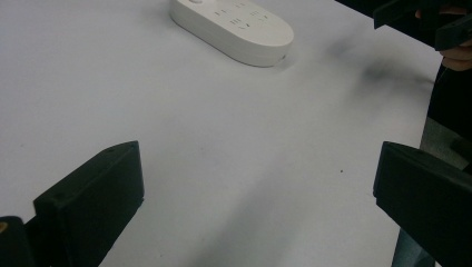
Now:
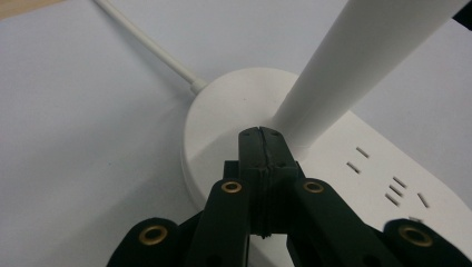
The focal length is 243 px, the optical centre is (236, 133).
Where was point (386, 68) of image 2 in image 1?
out of view
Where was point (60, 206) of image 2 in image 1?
[122, 16]
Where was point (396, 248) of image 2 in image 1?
on the gripper
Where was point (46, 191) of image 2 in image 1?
[116, 12]
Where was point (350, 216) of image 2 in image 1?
on the gripper
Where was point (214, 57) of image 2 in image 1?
out of view
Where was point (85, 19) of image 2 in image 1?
out of view
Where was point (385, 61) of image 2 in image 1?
out of view
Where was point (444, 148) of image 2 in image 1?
[298, 28]
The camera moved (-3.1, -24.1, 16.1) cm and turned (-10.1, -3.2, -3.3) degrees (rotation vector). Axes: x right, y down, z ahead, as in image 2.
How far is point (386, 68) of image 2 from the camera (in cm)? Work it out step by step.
Match in image 1: out of view, so can't triangulate
Estimated depth ≈ 6.7 cm
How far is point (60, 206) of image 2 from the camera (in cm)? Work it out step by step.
Match in image 1: (122, 16)
Lens distortion: small
With the camera's turn undone = (122, 16) rotated by (10.1, 3.2, 3.3) degrees = (135, -45)
Disparity in y = -45 − 206 = -251 px
Pixels from centre = -45 − 133 = -178 px
Depth = (focal length × move down − pixels from centre × move ahead) ÷ disparity = (243 × (-24.1) − (-178) × 16.1) ÷ (-251) = (-5856.3 − (-2865.8)) ÷ (-251) = -2990.5 ÷ (-251) = 11.9 cm
